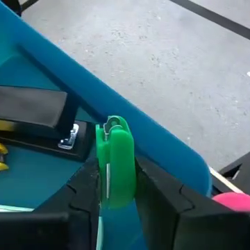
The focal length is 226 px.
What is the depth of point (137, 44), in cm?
127.7
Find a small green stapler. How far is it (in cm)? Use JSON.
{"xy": [115, 156], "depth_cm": 8.7}
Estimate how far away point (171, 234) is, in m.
0.06
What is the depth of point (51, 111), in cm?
15.2
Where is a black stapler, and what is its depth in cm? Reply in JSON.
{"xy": [3, 114], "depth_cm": 16.1}
